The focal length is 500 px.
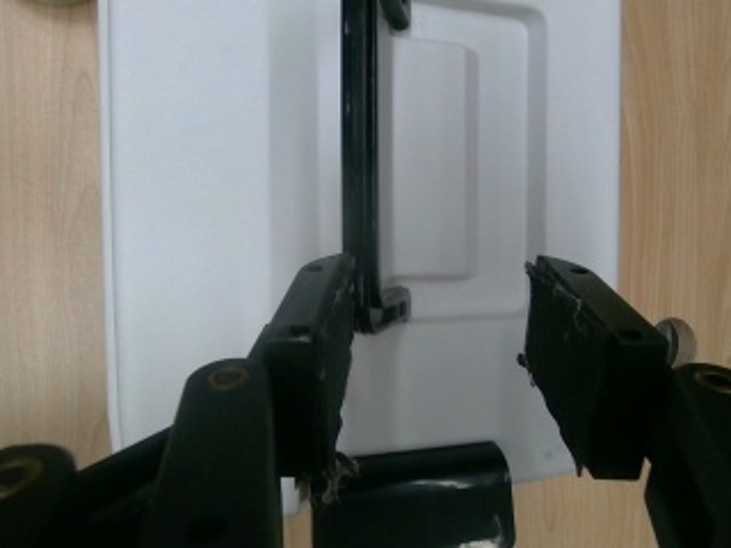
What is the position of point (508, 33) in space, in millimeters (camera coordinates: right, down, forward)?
(51, -86, 174)

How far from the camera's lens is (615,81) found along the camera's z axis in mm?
179

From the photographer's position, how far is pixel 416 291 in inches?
6.65

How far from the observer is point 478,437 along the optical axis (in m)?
0.172

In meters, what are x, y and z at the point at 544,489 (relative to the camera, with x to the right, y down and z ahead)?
(0.128, 0.154, 0.346)

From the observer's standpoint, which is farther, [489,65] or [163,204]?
[489,65]

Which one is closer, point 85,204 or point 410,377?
point 410,377

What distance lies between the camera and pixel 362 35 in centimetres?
14.9

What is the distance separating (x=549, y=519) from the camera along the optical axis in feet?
1.140

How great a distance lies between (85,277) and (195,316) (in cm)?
16.1

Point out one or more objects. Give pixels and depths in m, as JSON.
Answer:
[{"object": "lid", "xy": [193, 229], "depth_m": 0.149}, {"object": "black handle", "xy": [362, 172], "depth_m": 0.149}]

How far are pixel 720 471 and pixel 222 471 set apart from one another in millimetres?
55

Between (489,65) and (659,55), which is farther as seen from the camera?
(659,55)

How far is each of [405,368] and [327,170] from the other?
70 millimetres

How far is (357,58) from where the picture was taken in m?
0.149

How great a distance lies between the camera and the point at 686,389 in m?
0.064

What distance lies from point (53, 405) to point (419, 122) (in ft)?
0.815

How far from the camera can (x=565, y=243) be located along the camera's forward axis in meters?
0.178
